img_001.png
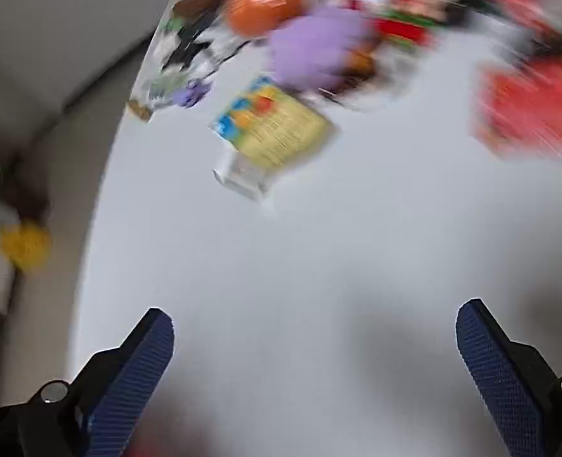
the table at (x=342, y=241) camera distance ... 0.26 metres.
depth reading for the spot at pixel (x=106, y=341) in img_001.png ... 0.33 metres.
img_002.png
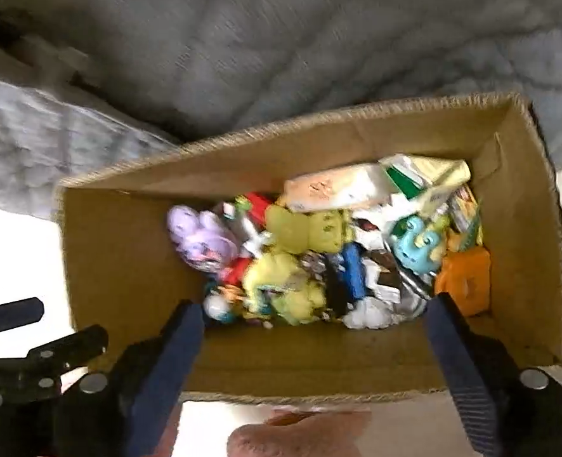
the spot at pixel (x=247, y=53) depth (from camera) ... 0.19 metres.
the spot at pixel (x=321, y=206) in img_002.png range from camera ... 0.45 metres.
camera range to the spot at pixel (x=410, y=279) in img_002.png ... 0.45 metres.
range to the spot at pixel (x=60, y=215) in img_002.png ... 0.31 metres.
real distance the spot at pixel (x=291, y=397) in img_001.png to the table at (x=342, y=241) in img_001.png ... 0.11 metres.
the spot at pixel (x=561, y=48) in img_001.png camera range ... 0.21 metres.
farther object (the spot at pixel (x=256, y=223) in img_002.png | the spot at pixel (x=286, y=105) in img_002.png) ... The spot at pixel (x=256, y=223) in img_002.png.
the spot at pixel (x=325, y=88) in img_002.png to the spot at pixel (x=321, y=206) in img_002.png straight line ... 0.22 metres.
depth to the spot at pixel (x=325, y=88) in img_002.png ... 0.24 metres.
